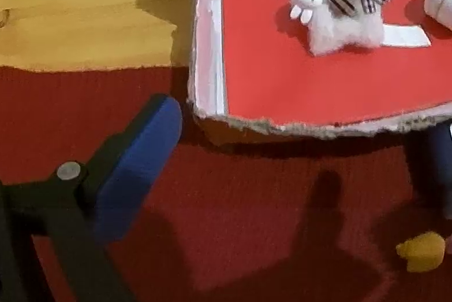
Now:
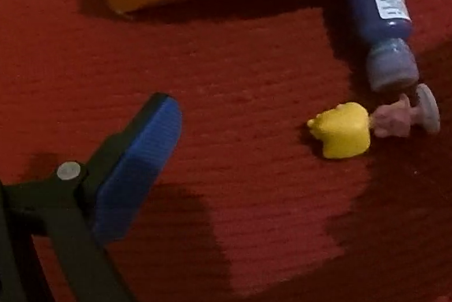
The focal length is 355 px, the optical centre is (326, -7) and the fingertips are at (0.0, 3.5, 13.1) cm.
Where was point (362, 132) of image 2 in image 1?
[440, 256]
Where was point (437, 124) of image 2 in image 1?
out of view
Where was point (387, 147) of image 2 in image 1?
out of view
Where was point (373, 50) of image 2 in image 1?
[448, 192]
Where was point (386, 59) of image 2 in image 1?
out of view
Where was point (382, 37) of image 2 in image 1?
out of view
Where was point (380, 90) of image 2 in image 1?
[451, 219]
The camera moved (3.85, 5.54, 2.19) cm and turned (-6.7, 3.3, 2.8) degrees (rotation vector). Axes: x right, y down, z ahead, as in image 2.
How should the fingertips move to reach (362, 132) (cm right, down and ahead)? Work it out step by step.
Match in image 1: (440, 256)
Lens distortion: too large to triangulate
Estimated depth ≈ 12.1 cm
Right of the camera ≈ 1.3 cm
Down from the camera ≈ 5.0 cm
From the fingertips = (right, down, depth) − fingertips = (1.3, 5.0, 12.1) − (0.0, 3.5, 13.1) = (1.3, 1.5, -1.0) cm
Between the fingers? maybe
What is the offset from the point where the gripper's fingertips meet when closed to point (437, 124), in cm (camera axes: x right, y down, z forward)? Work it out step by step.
Match in image 1: out of view, so can't triangulate
Estimated depth ≈ 12.9 cm
Right of the camera ≈ 4.4 cm
Down from the camera ≈ 5.2 cm
From the fingertips = (right, down, depth) − fingertips = (4.4, 5.2, 12.9) − (0.0, 3.5, 13.1) = (4.4, 1.7, -0.2) cm
Between the fingers? maybe
